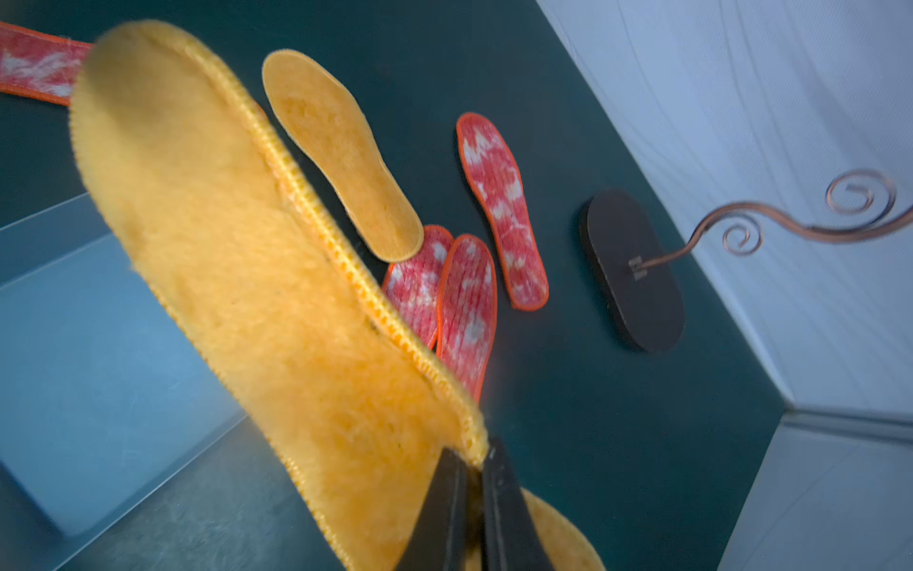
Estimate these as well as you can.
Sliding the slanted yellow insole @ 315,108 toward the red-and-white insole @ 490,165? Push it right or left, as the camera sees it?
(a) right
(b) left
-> (a) right
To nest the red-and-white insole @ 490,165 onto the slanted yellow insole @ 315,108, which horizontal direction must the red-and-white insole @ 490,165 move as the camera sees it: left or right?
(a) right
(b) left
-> (b) left
